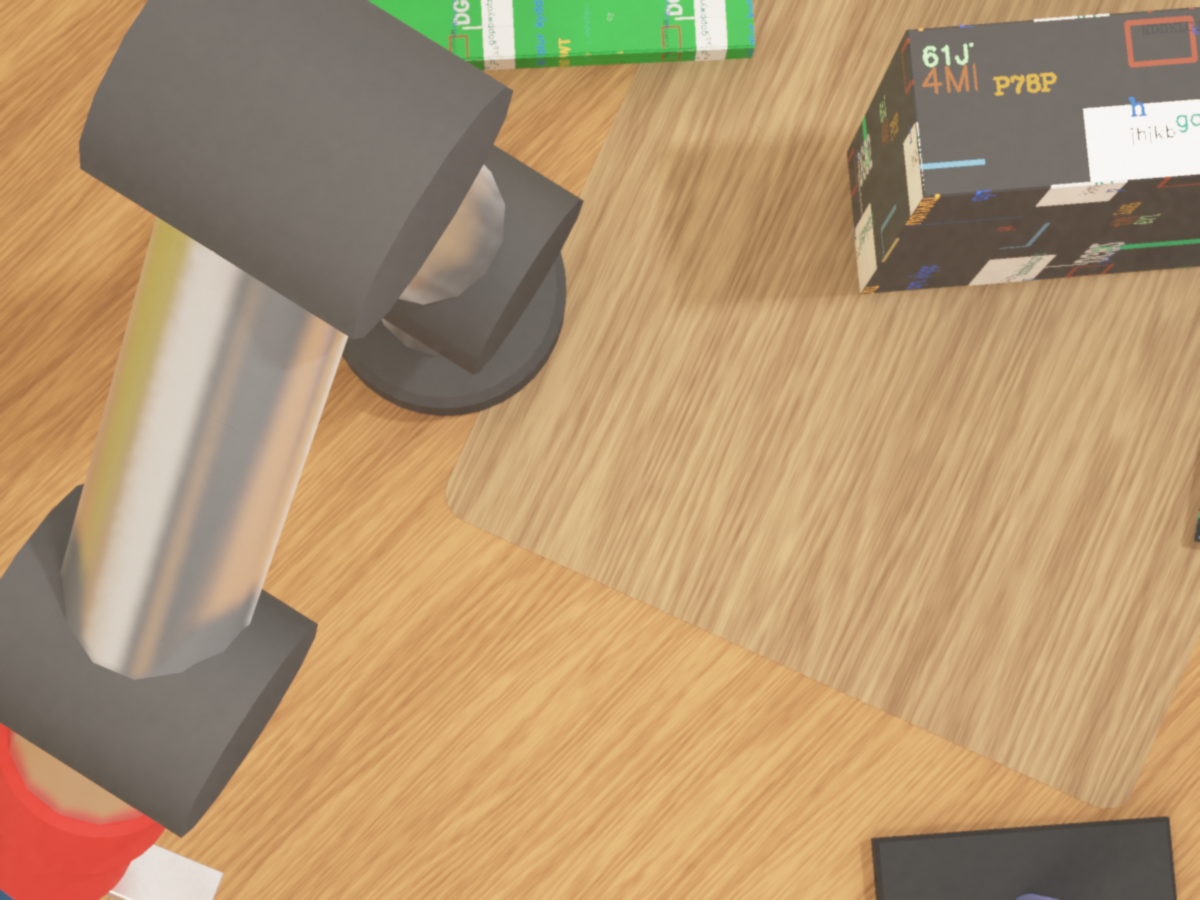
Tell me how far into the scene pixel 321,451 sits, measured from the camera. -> 1.26 m
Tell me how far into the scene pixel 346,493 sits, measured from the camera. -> 1.26 m
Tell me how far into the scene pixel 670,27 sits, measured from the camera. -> 1.27 m
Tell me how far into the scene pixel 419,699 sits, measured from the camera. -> 1.25 m
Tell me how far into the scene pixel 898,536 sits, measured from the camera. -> 1.26 m
